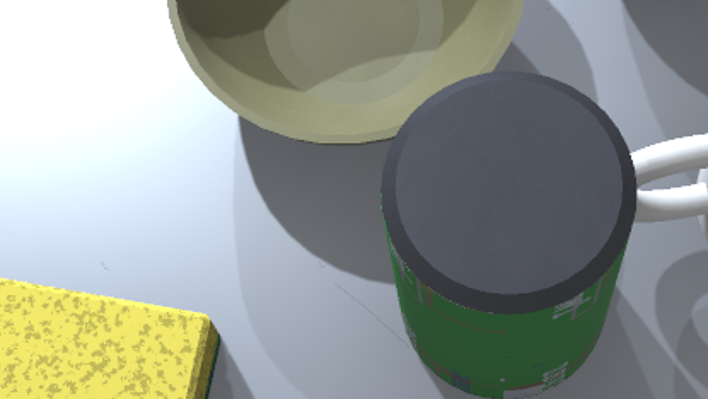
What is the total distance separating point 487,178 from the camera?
1.450 ft

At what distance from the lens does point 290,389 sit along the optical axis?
1.815ft

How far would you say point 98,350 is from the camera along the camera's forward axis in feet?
1.75

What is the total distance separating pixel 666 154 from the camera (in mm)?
492

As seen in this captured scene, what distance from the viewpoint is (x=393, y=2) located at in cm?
58.7
